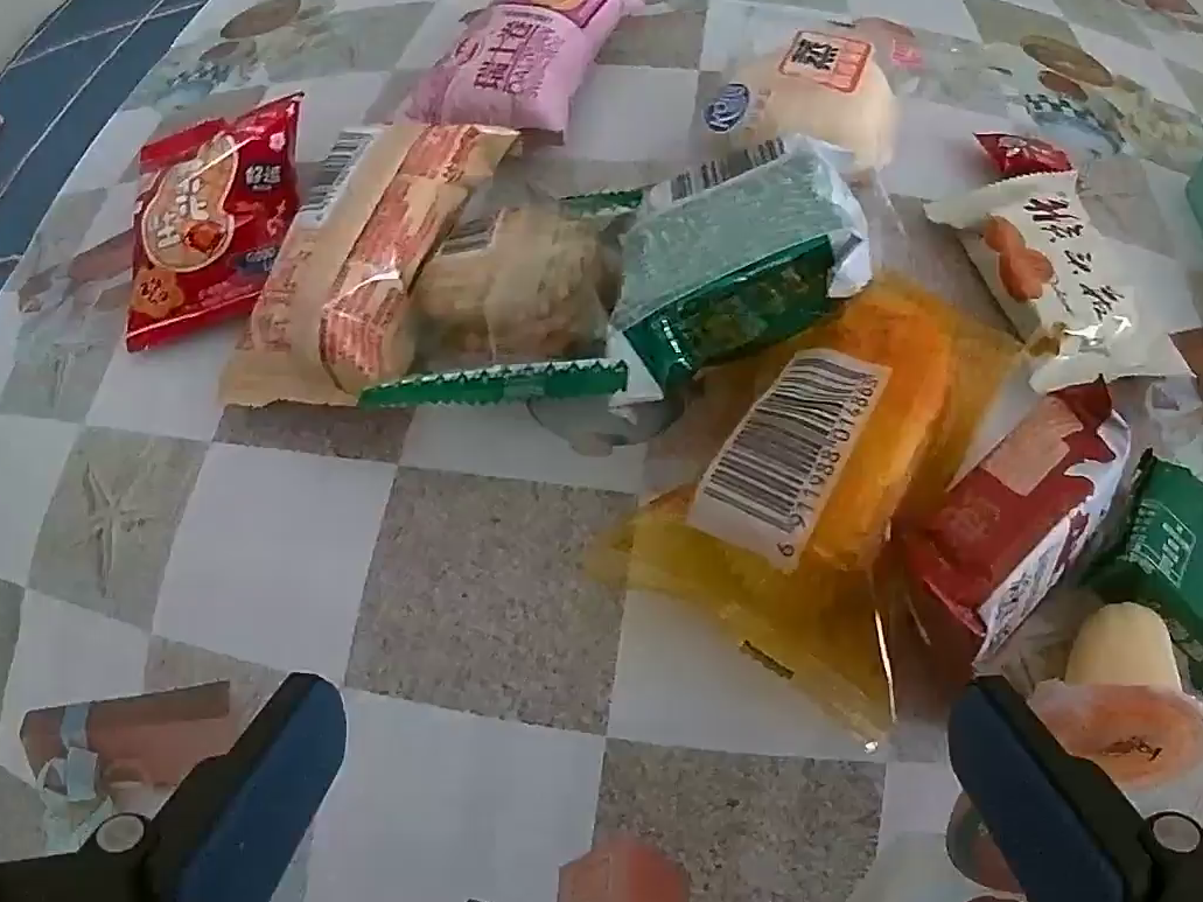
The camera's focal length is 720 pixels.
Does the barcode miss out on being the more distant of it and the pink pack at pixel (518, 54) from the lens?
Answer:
yes
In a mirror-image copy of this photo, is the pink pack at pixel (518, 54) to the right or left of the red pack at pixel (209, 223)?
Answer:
left
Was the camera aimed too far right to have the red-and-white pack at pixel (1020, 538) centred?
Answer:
no
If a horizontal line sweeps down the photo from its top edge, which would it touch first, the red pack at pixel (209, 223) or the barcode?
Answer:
the red pack
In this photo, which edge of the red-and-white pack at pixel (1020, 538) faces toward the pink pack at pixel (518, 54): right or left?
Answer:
left
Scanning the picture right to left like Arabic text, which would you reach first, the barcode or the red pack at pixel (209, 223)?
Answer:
the barcode
